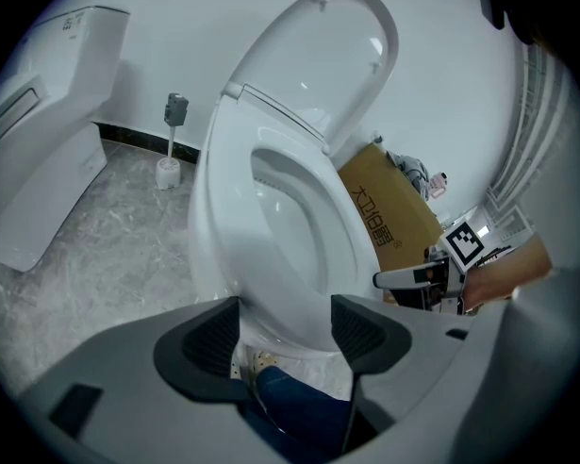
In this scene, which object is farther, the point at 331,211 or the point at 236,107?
the point at 331,211

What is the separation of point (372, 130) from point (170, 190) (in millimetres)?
1073

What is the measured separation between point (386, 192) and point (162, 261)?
37.35 inches

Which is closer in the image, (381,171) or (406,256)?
(406,256)

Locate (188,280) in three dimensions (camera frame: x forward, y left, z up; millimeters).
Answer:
(409, 347, -168)

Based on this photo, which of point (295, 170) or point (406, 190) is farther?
point (406, 190)

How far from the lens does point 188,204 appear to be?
52.8 centimetres

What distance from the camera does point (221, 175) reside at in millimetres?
103

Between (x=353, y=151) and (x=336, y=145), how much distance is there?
1.386 ft

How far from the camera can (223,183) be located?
10.2 cm

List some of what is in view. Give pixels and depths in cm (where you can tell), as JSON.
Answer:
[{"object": "raised lid", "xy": [317, 75]}, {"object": "toilet seat", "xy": [223, 217], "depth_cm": 9.2}]

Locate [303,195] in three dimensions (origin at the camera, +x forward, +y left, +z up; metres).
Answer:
(0.417, -0.040, 0.109)

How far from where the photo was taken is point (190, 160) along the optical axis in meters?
0.613

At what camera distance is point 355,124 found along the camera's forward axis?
0.379 meters

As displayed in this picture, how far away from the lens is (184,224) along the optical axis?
0.481m

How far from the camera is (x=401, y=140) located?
2.244ft

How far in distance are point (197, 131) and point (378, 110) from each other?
0.908 m

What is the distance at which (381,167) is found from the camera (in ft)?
2.007
